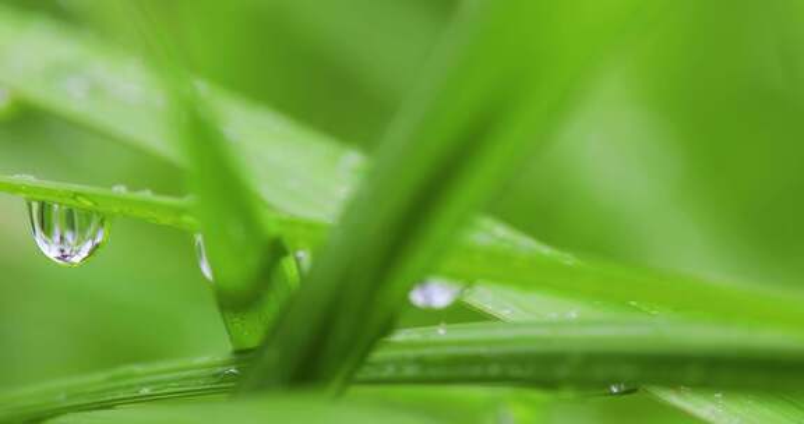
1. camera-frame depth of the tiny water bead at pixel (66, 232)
8.2 centimetres
